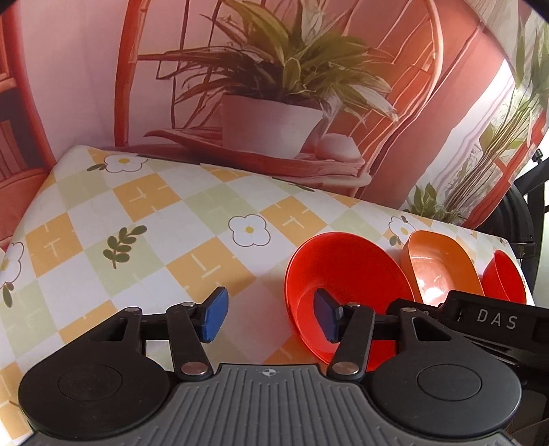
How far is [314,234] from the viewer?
271 mm

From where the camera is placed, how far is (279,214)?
0.275 meters

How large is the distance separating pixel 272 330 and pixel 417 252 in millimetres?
209

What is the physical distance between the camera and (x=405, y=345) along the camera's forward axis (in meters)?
0.066

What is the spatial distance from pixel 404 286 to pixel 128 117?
352 mm

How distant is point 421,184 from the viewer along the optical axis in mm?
467

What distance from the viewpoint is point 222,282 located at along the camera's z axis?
0.690 ft

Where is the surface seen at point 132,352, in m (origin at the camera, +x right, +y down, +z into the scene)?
(-0.039, 0.035, 0.061)

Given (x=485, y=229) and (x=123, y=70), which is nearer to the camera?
(x=123, y=70)

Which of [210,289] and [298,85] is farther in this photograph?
[298,85]

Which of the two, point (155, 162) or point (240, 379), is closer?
point (240, 379)

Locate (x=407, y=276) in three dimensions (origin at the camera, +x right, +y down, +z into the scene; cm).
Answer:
(14.6, 4.7, 24.2)

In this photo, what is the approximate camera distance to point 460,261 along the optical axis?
0.944 feet

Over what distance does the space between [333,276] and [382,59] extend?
27.0cm

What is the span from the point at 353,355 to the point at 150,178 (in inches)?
10.39

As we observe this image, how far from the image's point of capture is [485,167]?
436mm

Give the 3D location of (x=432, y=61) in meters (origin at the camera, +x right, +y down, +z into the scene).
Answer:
(0.222, -0.233, 0.239)

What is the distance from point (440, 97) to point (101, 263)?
48.6cm

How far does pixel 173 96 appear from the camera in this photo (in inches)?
10.21

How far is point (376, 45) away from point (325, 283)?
280mm

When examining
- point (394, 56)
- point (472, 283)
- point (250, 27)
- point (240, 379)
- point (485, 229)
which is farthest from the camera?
point (485, 229)

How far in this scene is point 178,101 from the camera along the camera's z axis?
0.878 feet

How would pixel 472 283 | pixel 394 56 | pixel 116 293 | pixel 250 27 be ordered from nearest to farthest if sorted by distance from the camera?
pixel 116 293, pixel 250 27, pixel 394 56, pixel 472 283
